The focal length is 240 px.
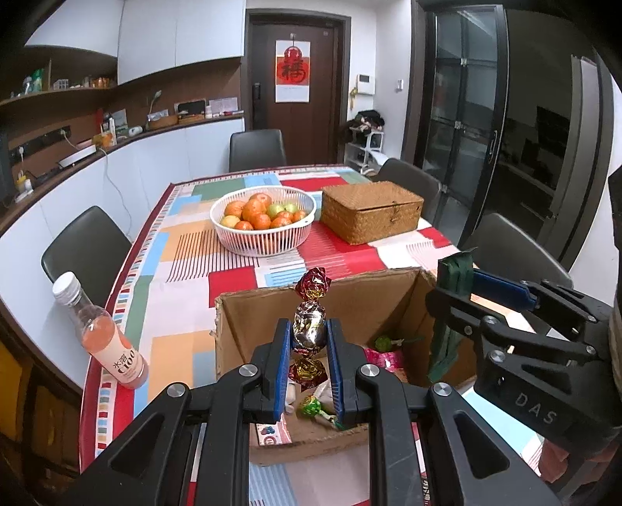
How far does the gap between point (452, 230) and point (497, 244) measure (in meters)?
1.172

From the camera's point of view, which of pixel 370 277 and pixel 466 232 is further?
pixel 466 232

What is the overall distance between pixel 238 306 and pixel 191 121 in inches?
74.19

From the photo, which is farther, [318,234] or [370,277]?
[318,234]

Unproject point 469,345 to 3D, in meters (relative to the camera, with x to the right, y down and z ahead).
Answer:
(0.160, 0.079, 0.189)

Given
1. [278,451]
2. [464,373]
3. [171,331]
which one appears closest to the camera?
[278,451]

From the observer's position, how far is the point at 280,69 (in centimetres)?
168.0

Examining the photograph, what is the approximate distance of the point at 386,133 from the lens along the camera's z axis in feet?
6.161

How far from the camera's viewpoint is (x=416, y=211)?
59.9 centimetres

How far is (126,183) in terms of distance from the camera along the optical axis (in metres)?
1.213

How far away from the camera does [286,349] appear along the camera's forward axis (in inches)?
3.83

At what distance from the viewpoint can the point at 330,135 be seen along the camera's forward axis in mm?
2231

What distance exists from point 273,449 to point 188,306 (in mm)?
344

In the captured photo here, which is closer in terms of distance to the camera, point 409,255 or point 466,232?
point 409,255

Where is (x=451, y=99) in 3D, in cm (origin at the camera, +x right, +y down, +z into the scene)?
(101.3, -117.2, 115.8)

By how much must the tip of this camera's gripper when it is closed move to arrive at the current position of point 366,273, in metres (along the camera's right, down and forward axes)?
(0.062, -0.025, 0.121)

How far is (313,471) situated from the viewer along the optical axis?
0.661 ft

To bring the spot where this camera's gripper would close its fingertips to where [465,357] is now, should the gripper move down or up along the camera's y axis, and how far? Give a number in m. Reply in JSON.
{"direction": "down", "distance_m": 0.058}

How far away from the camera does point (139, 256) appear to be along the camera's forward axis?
0.501 meters

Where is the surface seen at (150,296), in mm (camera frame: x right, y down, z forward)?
(-320, 63, 405)

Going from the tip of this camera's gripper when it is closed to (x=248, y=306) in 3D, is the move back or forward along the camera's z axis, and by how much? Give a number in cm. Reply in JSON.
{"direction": "forward", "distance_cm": 10.2}

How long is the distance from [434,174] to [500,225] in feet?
4.256

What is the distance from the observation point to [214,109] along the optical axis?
1.579 meters

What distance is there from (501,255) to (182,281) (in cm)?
81.7

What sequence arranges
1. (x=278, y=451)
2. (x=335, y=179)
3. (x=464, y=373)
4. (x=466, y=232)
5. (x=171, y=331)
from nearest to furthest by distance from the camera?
(x=278, y=451), (x=464, y=373), (x=171, y=331), (x=335, y=179), (x=466, y=232)

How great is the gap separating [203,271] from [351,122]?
2131mm

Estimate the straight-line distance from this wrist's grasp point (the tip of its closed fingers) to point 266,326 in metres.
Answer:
0.138
